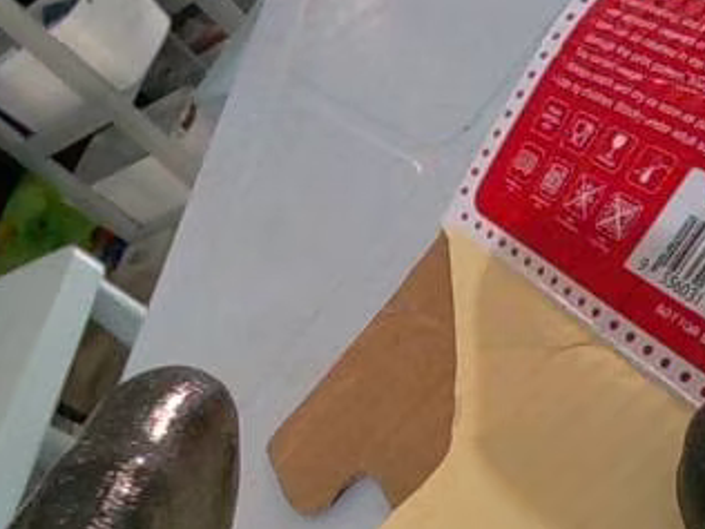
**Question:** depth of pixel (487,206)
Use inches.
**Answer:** About 6.4 inches

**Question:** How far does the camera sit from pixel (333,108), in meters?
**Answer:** About 0.269 meters

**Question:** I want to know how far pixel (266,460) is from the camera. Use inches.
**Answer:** About 6.7 inches

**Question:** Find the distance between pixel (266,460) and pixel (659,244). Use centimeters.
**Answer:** About 8.4 centimeters

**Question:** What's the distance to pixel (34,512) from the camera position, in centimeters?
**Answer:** About 7.2 centimeters

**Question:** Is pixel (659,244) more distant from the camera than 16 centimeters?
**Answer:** No

